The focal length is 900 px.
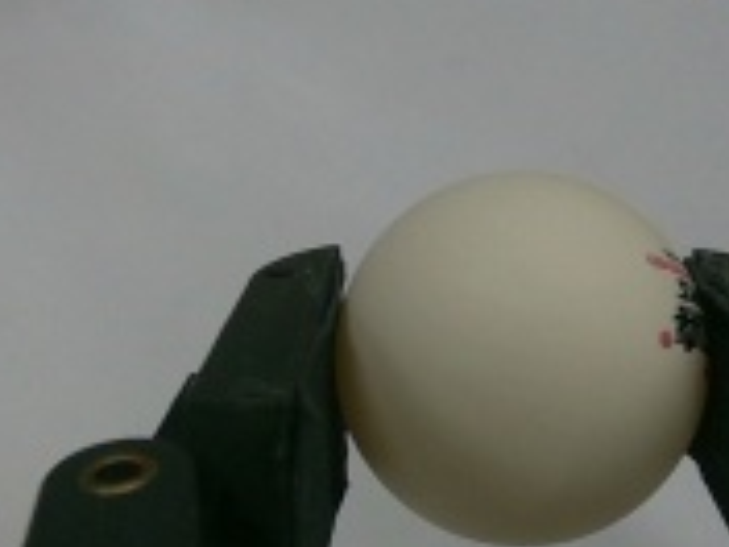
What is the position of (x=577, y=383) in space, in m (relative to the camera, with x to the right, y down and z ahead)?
(0.019, 0.010, 0.080)

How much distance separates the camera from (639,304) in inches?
3.27

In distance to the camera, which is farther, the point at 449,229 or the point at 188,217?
the point at 188,217

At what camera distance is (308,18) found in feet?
1.058

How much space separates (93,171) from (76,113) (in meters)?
0.024

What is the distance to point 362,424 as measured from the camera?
89mm

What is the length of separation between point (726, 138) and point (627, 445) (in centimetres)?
26.2

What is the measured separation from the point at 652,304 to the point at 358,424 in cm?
3.1

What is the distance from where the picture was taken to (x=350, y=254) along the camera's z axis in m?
0.264

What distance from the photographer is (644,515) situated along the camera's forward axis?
226mm

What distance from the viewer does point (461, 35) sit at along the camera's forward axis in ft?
1.074

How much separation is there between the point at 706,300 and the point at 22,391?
0.602 feet

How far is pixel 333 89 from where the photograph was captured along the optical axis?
0.992ft

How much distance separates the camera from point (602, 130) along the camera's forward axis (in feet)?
1.008

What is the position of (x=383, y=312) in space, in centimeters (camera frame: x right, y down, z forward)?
(0.2, 0.4, 8.7)

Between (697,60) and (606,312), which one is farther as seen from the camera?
(697,60)

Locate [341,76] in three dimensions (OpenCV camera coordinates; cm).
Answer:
(-0.7, -6.7, 30.6)

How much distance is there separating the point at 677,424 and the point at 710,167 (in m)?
0.242

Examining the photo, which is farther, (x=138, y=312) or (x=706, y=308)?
(x=138, y=312)

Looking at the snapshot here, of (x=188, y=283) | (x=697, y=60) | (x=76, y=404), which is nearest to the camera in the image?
(x=76, y=404)

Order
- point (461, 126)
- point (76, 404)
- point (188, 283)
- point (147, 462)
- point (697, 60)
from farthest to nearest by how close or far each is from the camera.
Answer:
point (697, 60) → point (461, 126) → point (188, 283) → point (76, 404) → point (147, 462)

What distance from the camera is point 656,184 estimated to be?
295mm

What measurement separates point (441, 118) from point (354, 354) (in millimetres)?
222
